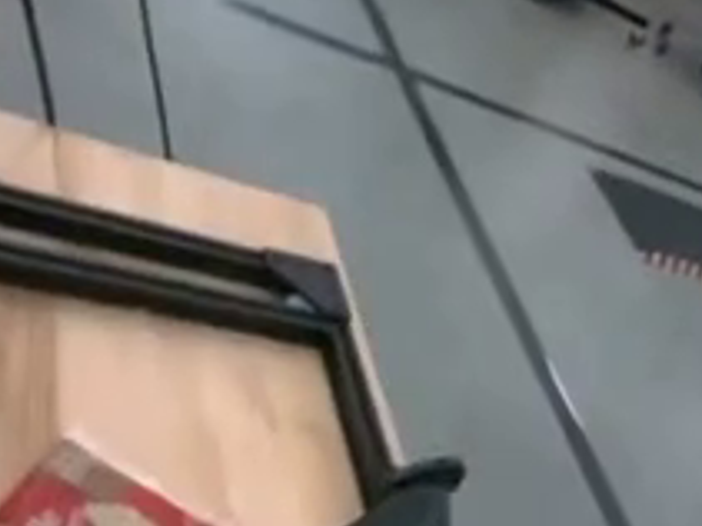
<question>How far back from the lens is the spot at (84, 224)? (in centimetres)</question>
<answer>77.3 cm</answer>
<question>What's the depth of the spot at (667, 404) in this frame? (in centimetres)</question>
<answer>282.9 cm</answer>
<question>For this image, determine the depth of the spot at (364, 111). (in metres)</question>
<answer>3.211 m</answer>
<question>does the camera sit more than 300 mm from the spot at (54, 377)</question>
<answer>yes</answer>
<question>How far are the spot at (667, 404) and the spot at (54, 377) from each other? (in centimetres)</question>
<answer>240.3 cm</answer>
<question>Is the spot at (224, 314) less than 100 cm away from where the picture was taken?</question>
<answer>yes</answer>
